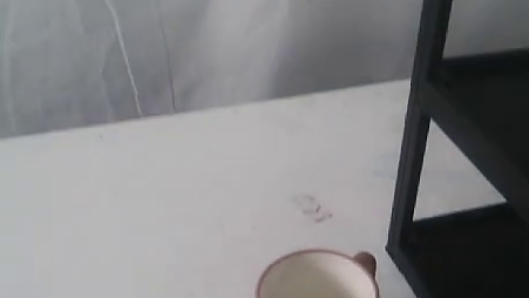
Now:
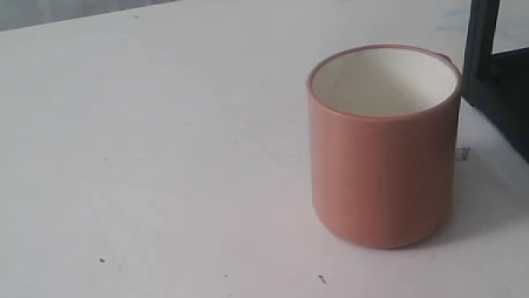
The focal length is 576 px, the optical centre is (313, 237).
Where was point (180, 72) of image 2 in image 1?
[141, 208]
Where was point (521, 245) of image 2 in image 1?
out of view
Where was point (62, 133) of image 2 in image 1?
[30, 276]
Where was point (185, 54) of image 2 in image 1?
[146, 186]
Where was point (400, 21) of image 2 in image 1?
[340, 162]
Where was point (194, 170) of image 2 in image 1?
out of view
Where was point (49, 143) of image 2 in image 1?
[18, 288]
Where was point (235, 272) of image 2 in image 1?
out of view
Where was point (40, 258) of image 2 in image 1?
out of view
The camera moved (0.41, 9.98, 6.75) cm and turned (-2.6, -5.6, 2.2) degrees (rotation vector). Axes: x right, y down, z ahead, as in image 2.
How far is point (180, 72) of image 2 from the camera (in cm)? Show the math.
Match in image 1: (141, 208)
Lens distortion: small
Corrected for the turn = (141, 208) rotated by (2.6, 5.6, -2.2) degrees = (199, 188)
Shift in y = 188 - 72 = 116 px
Pixels from centre = 188 - 237 = -49 px
Depth = (focal length * move down - pixels from centre * move ahead) / shift = (576 * 9.98 - (-49) * 6.75) / 116 = (5748.48 - (-330.75)) / 116 = 6079.23 / 116 = 52.4 cm
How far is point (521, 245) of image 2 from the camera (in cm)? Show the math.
Match in image 1: out of view, so can't triangulate
Depth: about 32.8 cm
